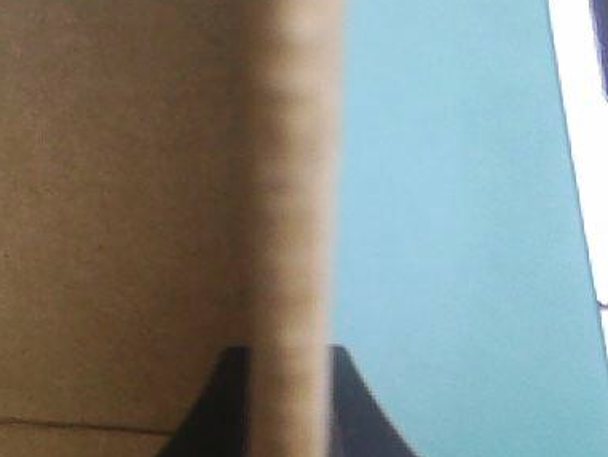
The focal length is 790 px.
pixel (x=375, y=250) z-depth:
36.0 centimeters
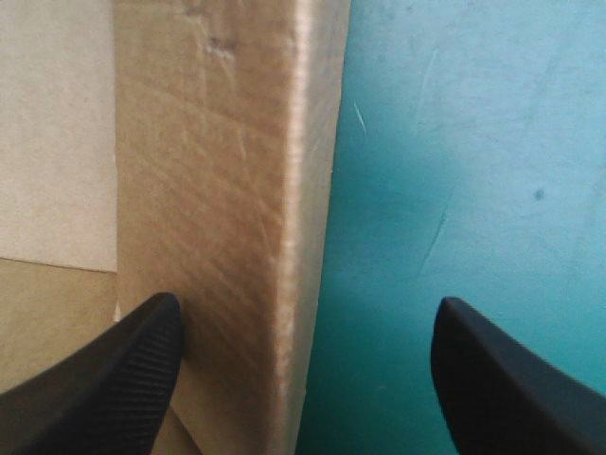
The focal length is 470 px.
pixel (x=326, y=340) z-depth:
20.4 centimeters
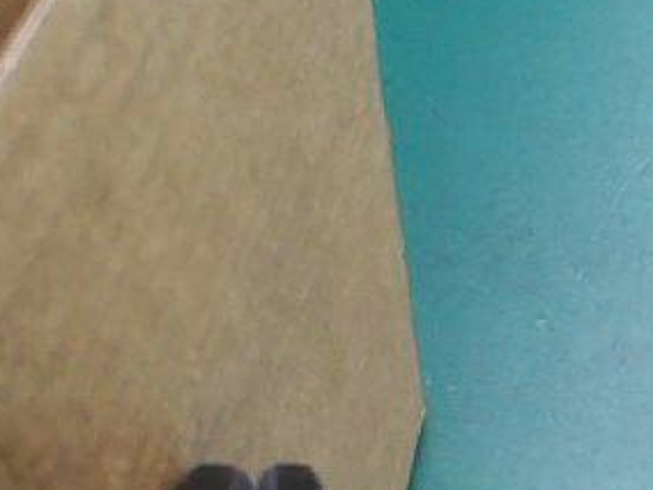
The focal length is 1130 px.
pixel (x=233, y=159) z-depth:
13.0 centimeters
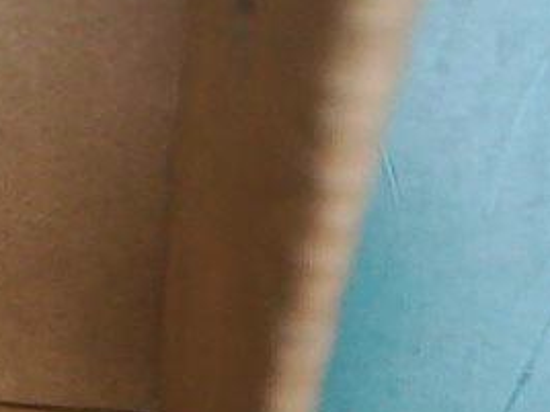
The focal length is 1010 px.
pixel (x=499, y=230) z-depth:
21.2 centimeters
